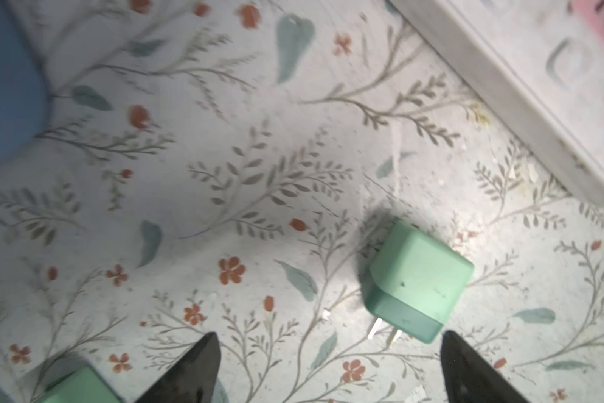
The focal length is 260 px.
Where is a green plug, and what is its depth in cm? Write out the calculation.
Location: (416, 278)
Edge pixels: (390, 324), (438, 241)
Size in pixels = sqrt((438 - 390)^2 + (324 - 241)^2) = 96 px
Actual size: about 4.5 cm
Depth = focal length * actual size / size in pixels = 260 * 4.5 / 96 = 12.2 cm
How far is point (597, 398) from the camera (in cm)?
16.4
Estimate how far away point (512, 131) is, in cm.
13.9
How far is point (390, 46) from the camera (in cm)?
13.2
